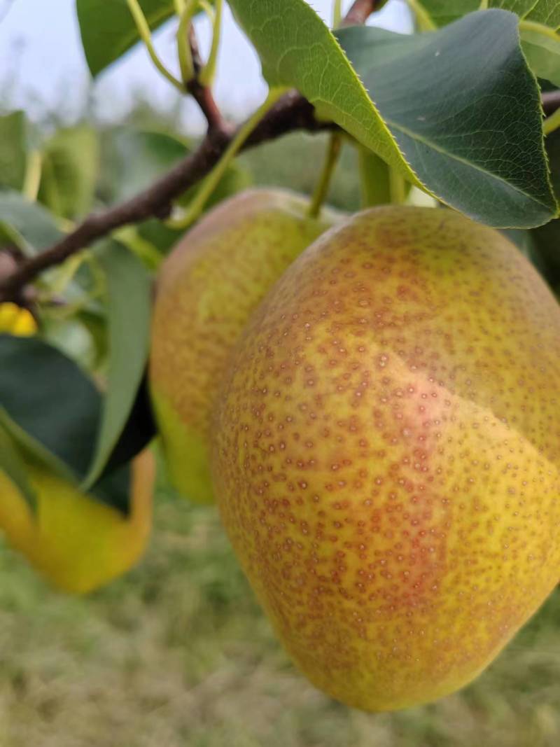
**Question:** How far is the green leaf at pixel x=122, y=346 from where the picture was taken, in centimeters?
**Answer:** Roughly 32.0cm from the viewpoint.

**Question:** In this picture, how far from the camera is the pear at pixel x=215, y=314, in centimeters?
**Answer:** I'd estimate 29.8cm.

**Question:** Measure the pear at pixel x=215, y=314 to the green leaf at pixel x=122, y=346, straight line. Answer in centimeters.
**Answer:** Roughly 3.5cm in a straight line.

